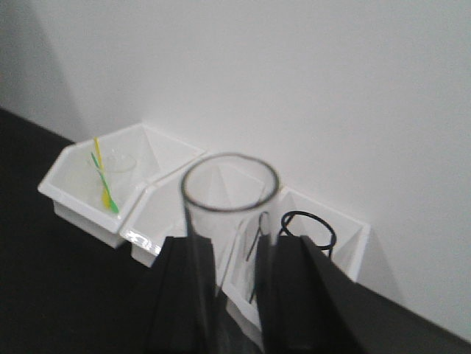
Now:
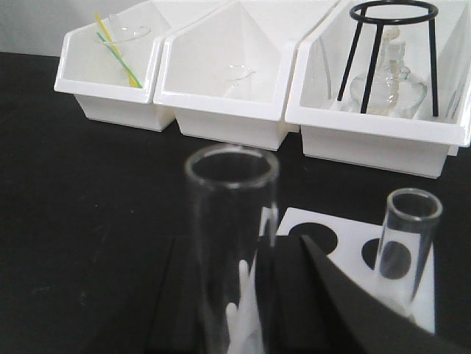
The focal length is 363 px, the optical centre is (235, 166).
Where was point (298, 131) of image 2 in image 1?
hidden
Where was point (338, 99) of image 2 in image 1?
hidden
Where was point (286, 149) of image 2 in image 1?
hidden
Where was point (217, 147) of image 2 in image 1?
hidden
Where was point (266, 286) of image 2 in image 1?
on the gripper
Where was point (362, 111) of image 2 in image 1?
hidden
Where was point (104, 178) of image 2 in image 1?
[58, 290]
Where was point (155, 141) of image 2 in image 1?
[109, 259]
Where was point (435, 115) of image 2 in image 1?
hidden
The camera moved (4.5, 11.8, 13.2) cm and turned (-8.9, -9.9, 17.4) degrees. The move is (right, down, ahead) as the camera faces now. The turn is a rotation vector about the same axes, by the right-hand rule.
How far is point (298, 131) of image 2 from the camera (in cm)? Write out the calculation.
Match in image 1: hidden, so can't triangulate
Depth by eye ≈ 42.9 cm
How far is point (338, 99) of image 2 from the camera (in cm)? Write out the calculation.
Match in image 1: hidden, so can't triangulate
Depth by eye ≈ 46.8 cm
